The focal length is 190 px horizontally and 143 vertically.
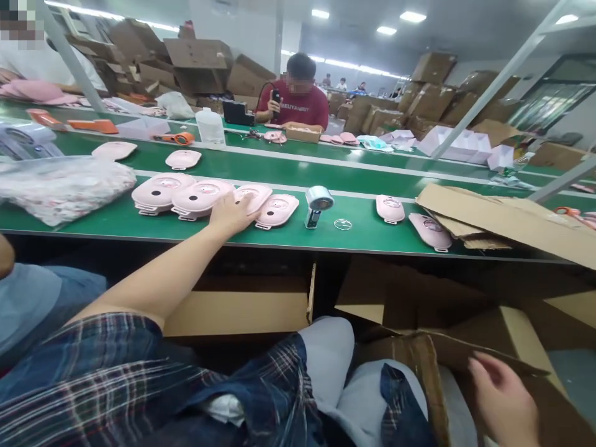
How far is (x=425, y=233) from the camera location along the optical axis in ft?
1.771

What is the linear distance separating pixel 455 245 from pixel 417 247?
0.129 metres

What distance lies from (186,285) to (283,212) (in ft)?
0.971

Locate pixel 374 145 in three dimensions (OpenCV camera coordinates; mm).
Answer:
(530, -701, 1276)

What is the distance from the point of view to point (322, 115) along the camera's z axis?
146.7 centimetres

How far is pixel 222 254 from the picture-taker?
2.546ft

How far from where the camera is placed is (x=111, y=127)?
2.747 feet

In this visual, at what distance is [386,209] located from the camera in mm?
600

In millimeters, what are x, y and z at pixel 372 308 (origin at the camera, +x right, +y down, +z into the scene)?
(286, 426, 721)

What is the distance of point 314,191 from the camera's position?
1.464ft

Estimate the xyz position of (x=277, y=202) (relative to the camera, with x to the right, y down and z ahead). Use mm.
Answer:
(-55, -77, 549)

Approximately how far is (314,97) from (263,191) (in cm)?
136.3

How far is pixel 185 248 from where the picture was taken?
0.332 meters

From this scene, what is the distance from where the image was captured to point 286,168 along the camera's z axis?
1.514m

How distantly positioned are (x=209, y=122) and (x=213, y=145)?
110 mm

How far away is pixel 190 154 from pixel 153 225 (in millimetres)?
437

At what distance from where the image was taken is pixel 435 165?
1.343 meters
